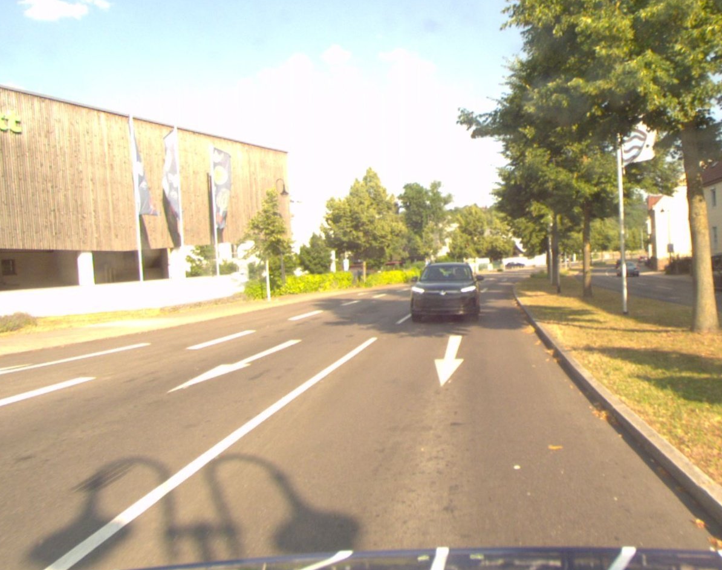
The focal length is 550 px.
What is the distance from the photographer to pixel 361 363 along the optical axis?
964 centimetres

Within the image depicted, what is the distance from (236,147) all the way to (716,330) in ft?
88.2

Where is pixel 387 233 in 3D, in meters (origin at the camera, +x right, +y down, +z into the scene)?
(2.21, -3.70, 39.34)

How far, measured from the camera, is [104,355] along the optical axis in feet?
41.1

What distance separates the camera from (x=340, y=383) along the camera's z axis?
323 inches

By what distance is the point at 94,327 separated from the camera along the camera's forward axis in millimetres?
18450

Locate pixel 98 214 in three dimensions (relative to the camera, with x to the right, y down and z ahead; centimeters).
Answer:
(-1062, -300, 2493)

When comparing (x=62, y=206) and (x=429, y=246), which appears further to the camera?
(x=429, y=246)

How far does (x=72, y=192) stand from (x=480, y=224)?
5601cm

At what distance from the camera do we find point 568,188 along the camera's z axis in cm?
1762

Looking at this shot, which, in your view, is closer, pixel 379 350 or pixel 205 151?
pixel 379 350

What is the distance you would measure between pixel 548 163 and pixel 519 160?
1.06 m

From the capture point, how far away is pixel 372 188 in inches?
1603

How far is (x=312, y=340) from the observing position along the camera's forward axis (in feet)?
43.4

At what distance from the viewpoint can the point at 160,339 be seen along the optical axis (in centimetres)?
1498

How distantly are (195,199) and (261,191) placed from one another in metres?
5.05

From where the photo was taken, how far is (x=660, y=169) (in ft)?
54.8

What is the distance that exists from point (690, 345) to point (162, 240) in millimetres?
24216

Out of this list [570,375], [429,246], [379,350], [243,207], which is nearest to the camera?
[570,375]

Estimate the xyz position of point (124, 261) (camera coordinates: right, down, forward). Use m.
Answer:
(-12.85, -1.33, 33.29)

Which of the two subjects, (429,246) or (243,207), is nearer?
(243,207)

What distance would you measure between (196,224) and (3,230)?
8661 millimetres

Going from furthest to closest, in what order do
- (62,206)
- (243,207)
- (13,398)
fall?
(243,207), (62,206), (13,398)
